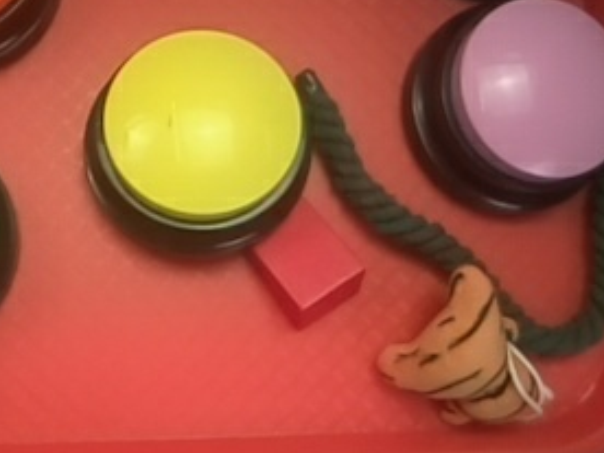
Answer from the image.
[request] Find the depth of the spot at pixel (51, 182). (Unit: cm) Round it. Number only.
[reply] 28
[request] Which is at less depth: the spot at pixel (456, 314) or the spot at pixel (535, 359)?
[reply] spot at pixel (456, 314)
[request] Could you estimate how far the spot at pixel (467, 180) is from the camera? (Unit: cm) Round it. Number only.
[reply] 31
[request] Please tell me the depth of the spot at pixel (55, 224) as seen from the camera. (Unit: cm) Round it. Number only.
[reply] 28
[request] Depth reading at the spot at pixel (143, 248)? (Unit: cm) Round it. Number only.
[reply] 29
